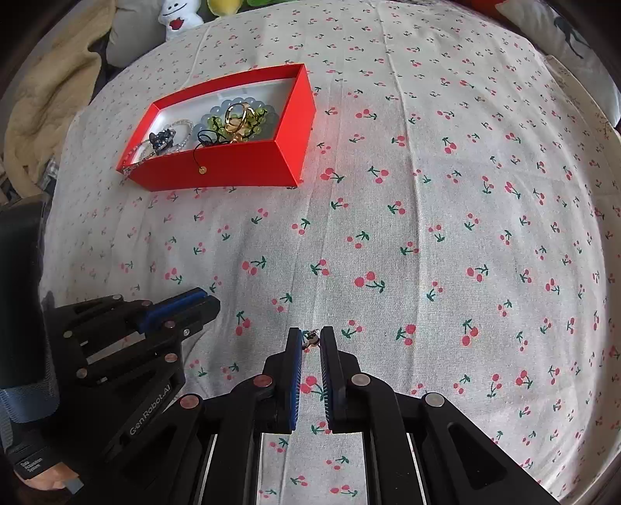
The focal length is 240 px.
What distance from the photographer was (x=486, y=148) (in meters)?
0.152

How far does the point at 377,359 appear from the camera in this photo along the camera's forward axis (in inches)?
5.44

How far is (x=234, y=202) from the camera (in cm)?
18.1

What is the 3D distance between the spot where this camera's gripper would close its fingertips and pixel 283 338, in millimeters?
30

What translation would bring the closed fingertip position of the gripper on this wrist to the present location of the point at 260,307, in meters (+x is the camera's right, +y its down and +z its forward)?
(-0.036, -0.014, 0.029)

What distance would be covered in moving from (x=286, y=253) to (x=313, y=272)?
0.93 inches

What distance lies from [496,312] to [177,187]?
0.292 meters

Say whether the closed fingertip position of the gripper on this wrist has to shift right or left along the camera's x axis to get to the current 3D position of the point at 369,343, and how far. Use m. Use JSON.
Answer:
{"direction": "right", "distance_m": 0.035}

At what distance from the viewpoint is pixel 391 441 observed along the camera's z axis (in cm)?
5.0

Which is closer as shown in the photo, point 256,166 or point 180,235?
point 256,166

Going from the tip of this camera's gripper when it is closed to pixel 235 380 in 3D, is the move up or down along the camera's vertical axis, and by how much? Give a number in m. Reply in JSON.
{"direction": "down", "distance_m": 0.036}

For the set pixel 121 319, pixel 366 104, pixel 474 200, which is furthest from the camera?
pixel 366 104

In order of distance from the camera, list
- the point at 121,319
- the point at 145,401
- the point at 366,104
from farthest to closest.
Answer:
the point at 366,104 > the point at 121,319 > the point at 145,401

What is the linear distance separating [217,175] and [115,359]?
0.151m

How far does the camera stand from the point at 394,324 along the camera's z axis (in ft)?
0.464

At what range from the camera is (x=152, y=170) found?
16.3cm

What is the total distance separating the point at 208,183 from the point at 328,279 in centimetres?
13.4

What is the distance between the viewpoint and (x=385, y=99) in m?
0.176

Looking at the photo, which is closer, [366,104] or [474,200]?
[474,200]

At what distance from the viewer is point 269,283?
16.0cm

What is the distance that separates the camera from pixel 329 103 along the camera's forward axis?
18.6 centimetres

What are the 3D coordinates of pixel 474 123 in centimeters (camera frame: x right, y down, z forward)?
(15.7, -14.5, 15.7)

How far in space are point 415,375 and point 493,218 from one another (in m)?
0.129

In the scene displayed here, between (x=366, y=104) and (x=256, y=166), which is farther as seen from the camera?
(x=366, y=104)

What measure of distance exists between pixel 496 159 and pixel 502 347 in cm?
15.9

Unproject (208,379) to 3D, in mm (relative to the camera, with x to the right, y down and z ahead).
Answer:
(-75, 77, 151)

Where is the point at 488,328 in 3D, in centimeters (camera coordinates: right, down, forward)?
(12.1, 3.8, 12.8)
